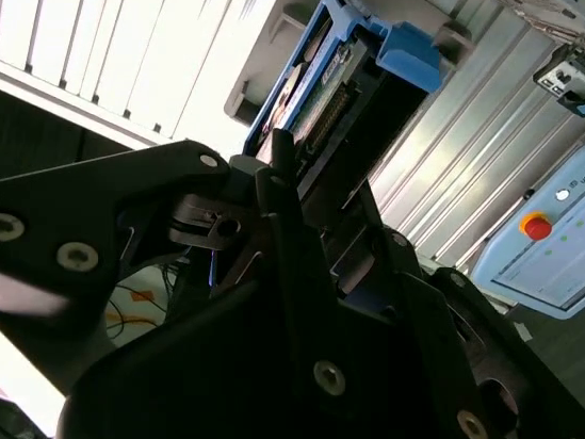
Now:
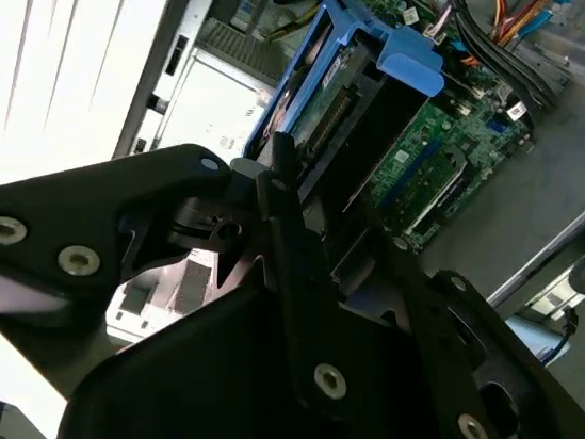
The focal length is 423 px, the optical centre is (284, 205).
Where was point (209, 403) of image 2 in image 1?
on the gripper
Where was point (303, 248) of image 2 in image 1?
on the gripper
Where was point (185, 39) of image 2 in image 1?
out of view
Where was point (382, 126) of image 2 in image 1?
moved
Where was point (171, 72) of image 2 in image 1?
out of view
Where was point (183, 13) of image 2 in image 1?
out of view
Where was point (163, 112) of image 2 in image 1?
out of view
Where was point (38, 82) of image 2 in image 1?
out of view
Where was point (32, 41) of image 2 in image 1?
out of view
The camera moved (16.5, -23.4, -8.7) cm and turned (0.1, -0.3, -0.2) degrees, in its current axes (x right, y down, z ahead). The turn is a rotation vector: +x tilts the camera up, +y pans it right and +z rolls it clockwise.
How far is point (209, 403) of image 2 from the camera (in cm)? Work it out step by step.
In image 1: it moves with the camera, so can't triangulate
Estimated depth ≈ 6.2 cm
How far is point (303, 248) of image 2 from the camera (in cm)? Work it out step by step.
In image 1: it moves with the camera, so can't triangulate
Estimated depth ≈ 9.3 cm
